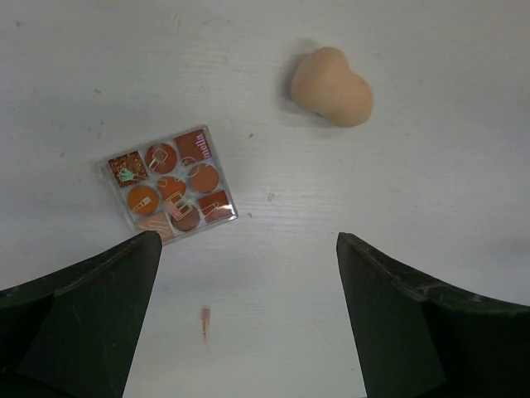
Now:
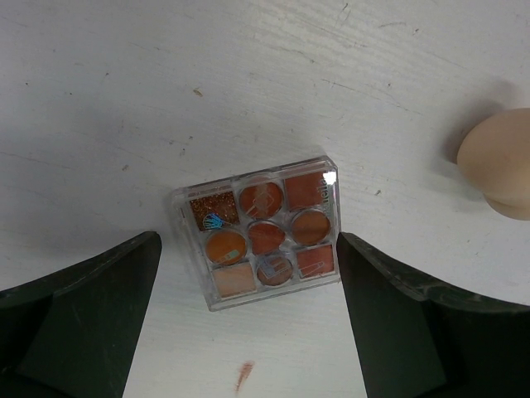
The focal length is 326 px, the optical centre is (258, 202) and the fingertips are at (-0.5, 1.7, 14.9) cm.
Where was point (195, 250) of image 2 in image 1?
[121, 207]
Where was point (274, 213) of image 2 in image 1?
[173, 167]
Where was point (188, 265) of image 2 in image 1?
[117, 220]
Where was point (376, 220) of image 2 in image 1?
[257, 159]
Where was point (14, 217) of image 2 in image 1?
out of view
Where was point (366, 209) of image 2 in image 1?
[245, 152]
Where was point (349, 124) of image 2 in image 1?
[209, 91]
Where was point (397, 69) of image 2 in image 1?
[227, 47]
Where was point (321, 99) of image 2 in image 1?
[183, 78]
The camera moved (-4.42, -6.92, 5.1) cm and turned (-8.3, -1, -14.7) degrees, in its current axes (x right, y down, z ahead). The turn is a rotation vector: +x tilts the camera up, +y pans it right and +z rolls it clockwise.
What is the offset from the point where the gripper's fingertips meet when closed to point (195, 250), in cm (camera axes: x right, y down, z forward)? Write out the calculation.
Same point in image 1: (121, 207)
Lens distortion: small
Corrected for the turn = (121, 207) rotated by (8.3, 1, 14.7) degrees = (135, 125)
Parallax in y = 125 - 250 = -125 px
Pixels from centre = 125 - 202 = -77 px
Depth = (focal length * move down - pixels from centre * move ahead) / parallax = (326 * (-6.92) - (-77) * 5.1) / (-125) = (-2255.92 - (-392.7)) / (-125) = -1863.22 / (-125) = 14.9 cm
Right of the camera = (x - centre x) * depth / focal length = (195 - 258) * 14.9 / 326 = -2.9 cm
Down from the camera = (y - centre y) * depth / focal length = (250 - 202) * 14.9 / 326 = 2.2 cm
From the fingertips = (right, down, depth) - fingertips = (-2.9, 2.2, 14.9) - (-0.5, 1.7, 14.9) = (-2.4, 0.5, 0.0) cm
Would the fingertips close on that exact spot? maybe
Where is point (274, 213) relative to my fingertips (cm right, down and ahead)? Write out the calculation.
Same point in image 1: (173, 167)
Lens distortion: small
Corrected for the turn = (173, 167) rotated by (8.3, 1, 14.7) degrees = (195, 98)
Parallax in y = 98 - 213 = -115 px
Pixels from centre = 98 - 202 = -104 px
Depth = (focal length * move down - pixels from centre * move ahead) / parallax = (326 * (-6.92) - (-104) * 5.1) / (-115) = (-2255.92 - (-530.4)) / (-115) = -1725.52 / (-115) = 15.0 cm
Right of the camera = (x - centre x) * depth / focal length = (274 - 258) * 15.0 / 326 = 0.7 cm
Down from the camera = (y - centre y) * depth / focal length = (213 - 202) * 15.0 / 326 = 0.5 cm
From the fingertips = (right, down, depth) - fingertips = (0.7, 0.5, 15.0) - (-0.5, 1.7, 14.9) = (1.2, -1.2, 0.1) cm
Would the fingertips close on that exact spot? maybe
